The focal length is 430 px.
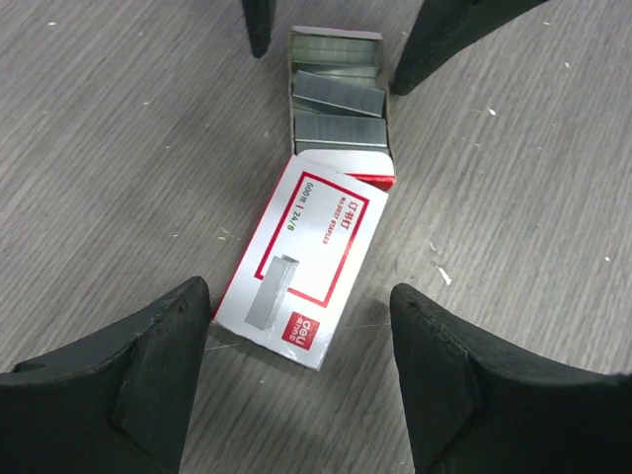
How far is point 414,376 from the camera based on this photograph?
0.377 ft

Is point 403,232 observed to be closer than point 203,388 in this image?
No

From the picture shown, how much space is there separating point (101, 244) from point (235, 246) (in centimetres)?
4.8

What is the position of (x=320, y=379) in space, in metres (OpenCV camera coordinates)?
(0.001, 0.050, 0.149)

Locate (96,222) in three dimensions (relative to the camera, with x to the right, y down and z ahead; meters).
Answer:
(-0.080, -0.005, 0.152)

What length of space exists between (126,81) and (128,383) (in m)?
0.132

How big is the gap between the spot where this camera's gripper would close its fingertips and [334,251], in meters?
0.019

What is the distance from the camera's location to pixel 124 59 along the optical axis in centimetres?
17.0

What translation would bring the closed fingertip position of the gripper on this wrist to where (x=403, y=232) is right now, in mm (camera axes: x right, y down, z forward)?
(41, -21, 19)

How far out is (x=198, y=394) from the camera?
142 mm

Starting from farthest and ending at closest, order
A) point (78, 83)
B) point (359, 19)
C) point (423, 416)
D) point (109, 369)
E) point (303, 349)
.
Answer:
point (359, 19) > point (78, 83) > point (303, 349) > point (423, 416) > point (109, 369)

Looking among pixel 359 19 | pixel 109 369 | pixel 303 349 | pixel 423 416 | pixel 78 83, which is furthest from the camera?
pixel 359 19

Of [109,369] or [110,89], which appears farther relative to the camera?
[110,89]

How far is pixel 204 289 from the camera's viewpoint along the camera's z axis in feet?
0.457

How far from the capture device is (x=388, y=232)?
167 mm

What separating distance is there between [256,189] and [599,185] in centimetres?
14.9

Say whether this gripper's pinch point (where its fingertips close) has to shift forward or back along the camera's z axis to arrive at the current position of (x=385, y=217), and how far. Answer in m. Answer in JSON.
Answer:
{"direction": "forward", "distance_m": 0.020}

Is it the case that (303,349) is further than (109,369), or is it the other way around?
(303,349)

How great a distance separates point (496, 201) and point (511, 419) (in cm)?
13.1

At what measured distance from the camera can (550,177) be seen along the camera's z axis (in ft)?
0.607

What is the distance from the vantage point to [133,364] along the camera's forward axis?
0.082 metres

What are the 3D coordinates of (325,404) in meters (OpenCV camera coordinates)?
(0.003, 0.058, 0.147)

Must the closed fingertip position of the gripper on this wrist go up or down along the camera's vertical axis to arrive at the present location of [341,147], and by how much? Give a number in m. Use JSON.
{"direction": "up", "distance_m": 0.054}

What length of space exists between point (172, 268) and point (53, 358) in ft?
0.247

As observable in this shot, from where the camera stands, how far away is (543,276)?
0.565ft

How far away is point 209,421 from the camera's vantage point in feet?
0.459
